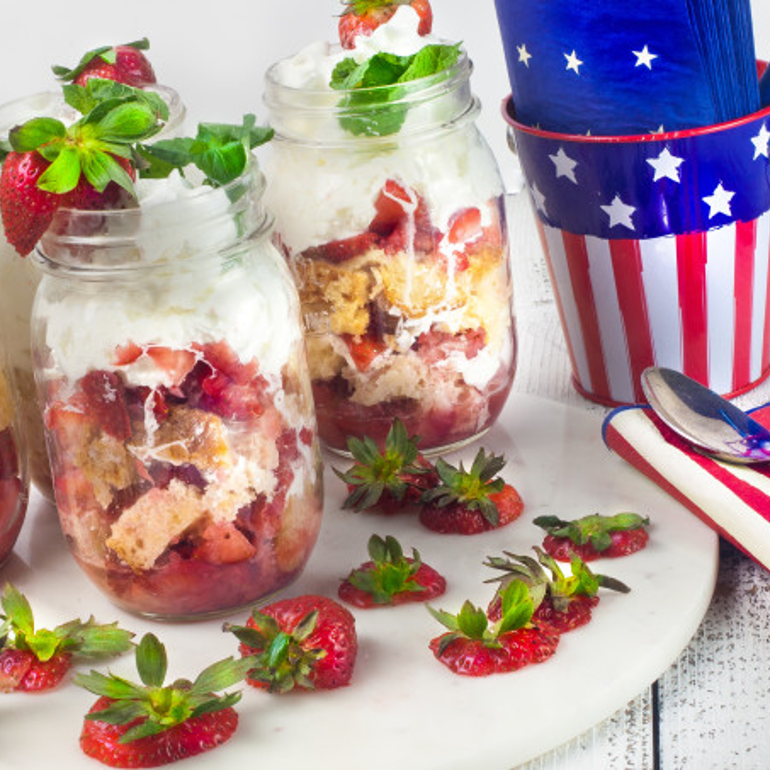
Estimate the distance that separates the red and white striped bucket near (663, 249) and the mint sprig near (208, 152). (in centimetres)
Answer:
roughly 19.8 cm
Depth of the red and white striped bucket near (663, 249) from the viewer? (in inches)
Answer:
roughly 27.2 in
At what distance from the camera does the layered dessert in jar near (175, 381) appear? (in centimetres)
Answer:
roughly 56.0 cm
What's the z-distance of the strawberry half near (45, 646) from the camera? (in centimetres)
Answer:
roughly 57.9 cm
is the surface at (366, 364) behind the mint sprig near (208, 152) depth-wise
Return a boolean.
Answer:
true
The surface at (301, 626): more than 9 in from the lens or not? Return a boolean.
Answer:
true
